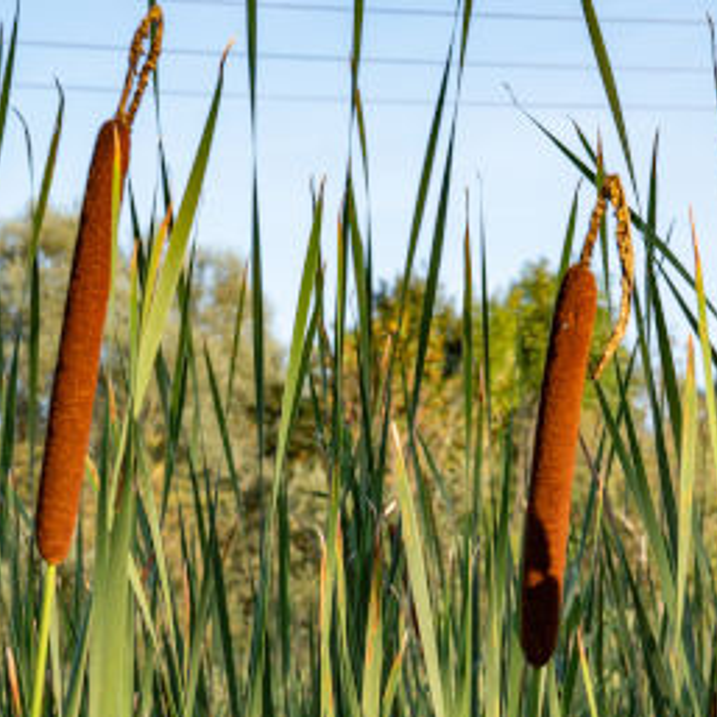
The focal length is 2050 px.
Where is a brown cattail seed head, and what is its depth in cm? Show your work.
Location: (79, 352)
Edge pixels: (51, 564), (112, 118)
Apparent span = sqrt((112 - 51)**2 + (564 - 118)**2) = 450 px
Actual span ~ 20.0 cm
Distance from the camera = focal length * actual span / apparent span = 2050 * 20.0 / 450 = 91.1 cm
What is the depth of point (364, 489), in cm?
113.5
